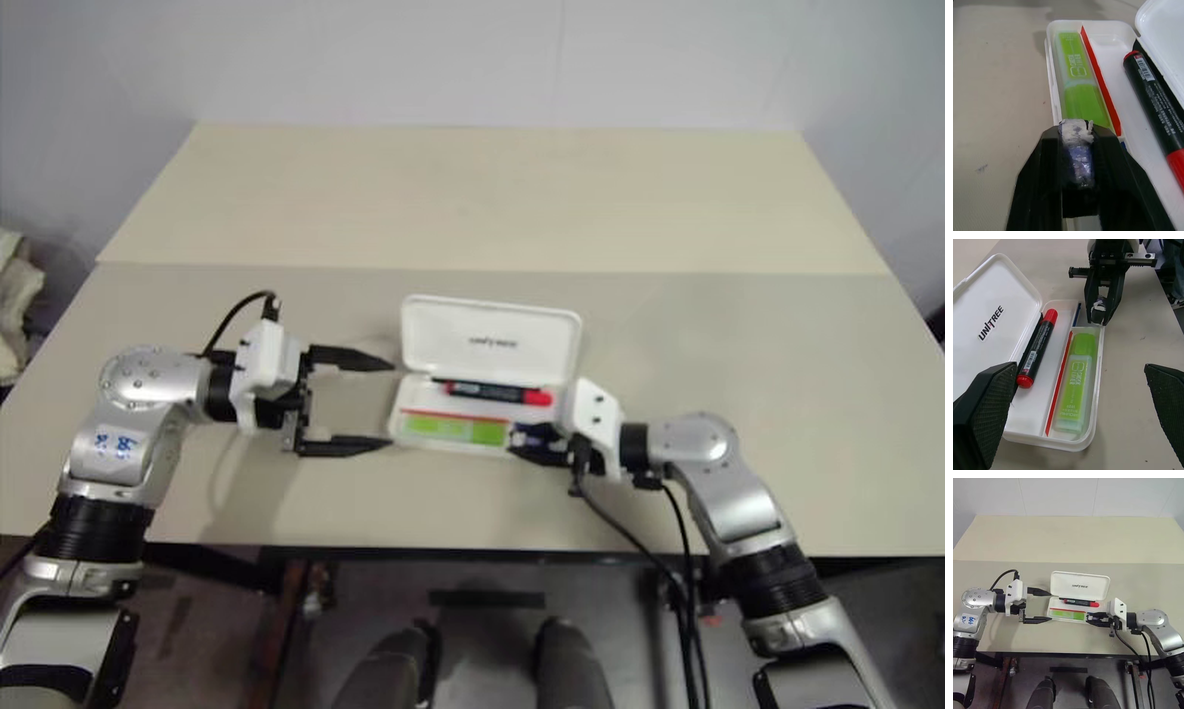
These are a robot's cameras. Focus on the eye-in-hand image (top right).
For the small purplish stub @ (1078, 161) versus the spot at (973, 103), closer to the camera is the small purplish stub @ (1078, 161).
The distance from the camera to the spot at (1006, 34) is 8.2in.
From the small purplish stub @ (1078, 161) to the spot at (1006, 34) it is 7.4in.
